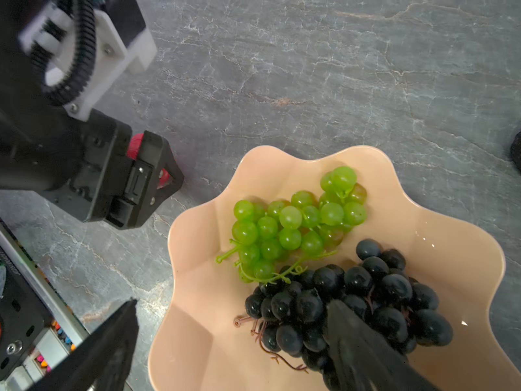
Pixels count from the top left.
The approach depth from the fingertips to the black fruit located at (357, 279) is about 5.2 cm.
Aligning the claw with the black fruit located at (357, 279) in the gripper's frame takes 9.4 cm right and 3.9 cm down.
